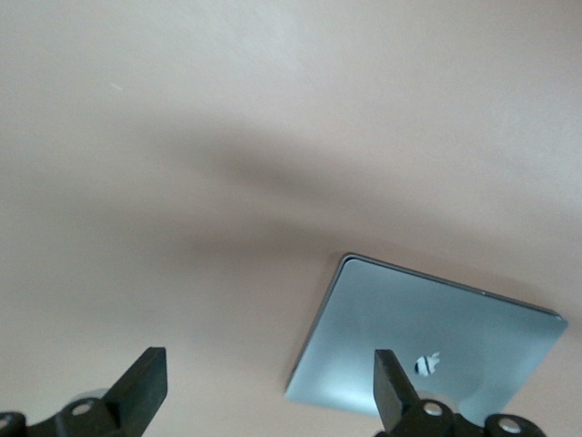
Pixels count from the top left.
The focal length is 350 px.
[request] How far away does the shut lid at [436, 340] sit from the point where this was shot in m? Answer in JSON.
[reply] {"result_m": 0.426}
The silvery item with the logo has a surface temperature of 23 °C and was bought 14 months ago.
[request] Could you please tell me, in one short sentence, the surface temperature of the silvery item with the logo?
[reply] Its surface temperature is 23 °C.
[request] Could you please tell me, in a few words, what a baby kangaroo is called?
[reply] A joey
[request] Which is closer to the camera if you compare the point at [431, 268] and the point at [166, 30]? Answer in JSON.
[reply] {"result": "point at [166, 30]"}
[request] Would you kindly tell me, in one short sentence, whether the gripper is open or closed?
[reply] The gripper is open.
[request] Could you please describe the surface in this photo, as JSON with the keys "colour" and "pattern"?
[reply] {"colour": "pale beige-grey", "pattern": "plain"}
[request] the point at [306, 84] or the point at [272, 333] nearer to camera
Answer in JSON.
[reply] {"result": "point at [306, 84]"}
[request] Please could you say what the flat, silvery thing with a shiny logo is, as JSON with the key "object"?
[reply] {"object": "laptop"}
